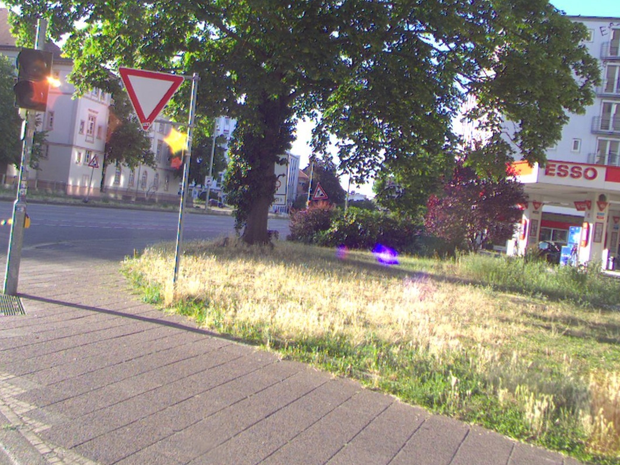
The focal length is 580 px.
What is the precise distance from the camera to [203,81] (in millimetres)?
9082

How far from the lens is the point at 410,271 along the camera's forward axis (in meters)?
15.2

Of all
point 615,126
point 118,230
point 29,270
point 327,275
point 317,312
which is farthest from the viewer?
point 615,126

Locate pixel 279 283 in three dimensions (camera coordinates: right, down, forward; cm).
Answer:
(-52, 81, 962)

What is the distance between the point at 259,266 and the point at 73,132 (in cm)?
5024

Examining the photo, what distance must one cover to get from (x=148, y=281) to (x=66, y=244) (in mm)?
6677

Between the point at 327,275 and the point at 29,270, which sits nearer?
the point at 29,270

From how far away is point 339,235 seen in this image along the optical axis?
2193cm

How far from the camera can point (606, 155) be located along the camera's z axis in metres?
46.4

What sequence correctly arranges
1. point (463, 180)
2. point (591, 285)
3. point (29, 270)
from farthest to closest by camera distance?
point (463, 180)
point (591, 285)
point (29, 270)

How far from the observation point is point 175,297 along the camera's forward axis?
724 cm

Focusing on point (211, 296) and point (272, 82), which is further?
point (272, 82)

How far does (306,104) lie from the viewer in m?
17.5

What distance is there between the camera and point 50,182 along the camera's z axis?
55.6 metres

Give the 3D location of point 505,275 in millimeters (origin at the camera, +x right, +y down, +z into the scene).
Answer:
(4780, 996, 14924)

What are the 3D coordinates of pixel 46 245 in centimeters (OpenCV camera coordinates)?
(-628, 30, 1327)

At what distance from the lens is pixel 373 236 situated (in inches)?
867

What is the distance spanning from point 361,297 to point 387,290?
162 cm

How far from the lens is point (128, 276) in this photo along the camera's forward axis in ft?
30.3

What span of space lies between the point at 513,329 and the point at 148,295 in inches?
191

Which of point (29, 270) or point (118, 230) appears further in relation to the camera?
point (118, 230)

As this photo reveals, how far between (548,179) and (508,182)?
865cm

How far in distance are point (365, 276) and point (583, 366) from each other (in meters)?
6.52
